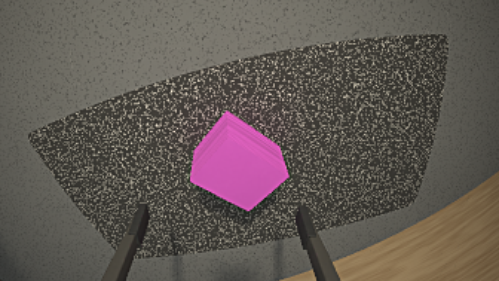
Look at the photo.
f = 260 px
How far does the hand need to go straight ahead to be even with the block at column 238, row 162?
2.3 centimetres
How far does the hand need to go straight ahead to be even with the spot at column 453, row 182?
7.1 centimetres
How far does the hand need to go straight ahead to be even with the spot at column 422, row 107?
6.0 centimetres
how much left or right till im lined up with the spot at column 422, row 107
right: 17.9 centimetres
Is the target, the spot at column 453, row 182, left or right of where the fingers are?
right
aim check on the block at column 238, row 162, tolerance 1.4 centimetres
no
